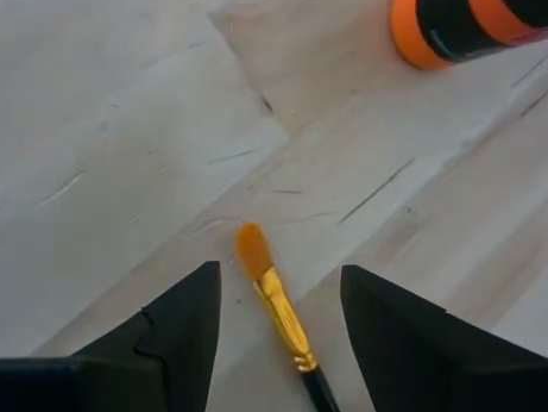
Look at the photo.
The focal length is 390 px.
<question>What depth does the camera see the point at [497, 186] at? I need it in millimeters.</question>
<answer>162 millimeters</answer>
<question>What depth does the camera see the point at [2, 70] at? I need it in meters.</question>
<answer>0.093 meters</answer>
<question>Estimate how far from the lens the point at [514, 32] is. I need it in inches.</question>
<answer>4.1 inches</answer>
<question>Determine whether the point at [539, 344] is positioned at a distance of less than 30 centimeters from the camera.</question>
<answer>yes</answer>
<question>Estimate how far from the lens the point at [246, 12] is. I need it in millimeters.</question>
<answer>115 millimeters</answer>
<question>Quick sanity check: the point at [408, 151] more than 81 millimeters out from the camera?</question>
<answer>yes</answer>
